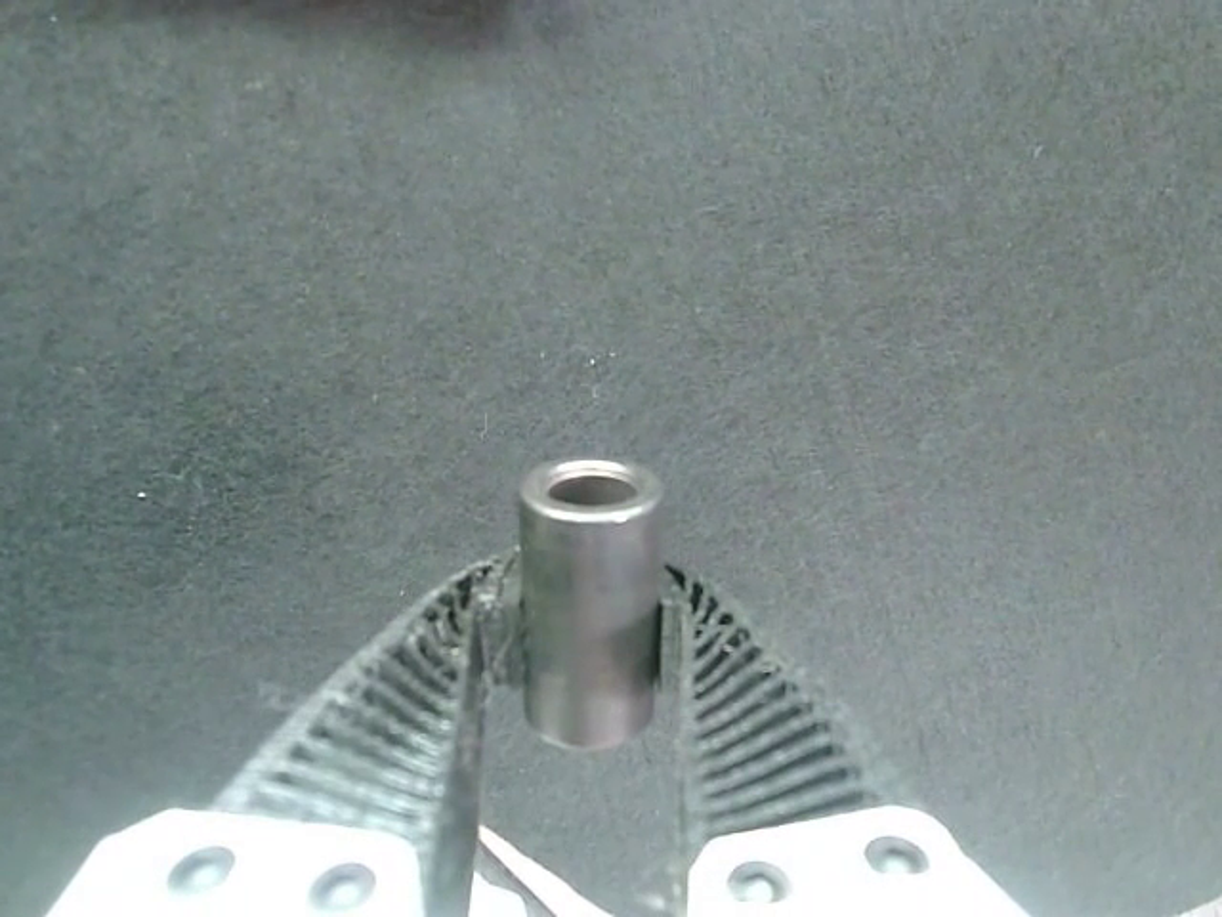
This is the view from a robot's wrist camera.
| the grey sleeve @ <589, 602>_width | 2.0 cm |
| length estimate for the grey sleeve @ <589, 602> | 4.1 cm |
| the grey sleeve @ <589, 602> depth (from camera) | 11.6 cm |
